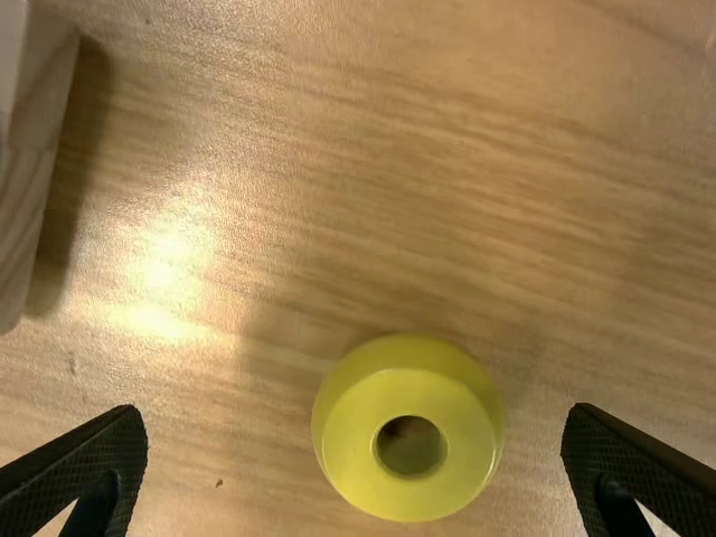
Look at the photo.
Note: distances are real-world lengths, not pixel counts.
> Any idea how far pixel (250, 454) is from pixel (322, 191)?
3.2in
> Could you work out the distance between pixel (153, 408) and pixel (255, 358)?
1.4in
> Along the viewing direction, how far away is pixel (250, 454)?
5.2in
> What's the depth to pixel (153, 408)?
5.1in
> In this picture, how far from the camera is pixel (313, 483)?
5.2in
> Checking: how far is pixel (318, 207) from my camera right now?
4.5in
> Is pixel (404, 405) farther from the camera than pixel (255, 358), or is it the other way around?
Pixel (255, 358)
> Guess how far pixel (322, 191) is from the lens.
4.5in
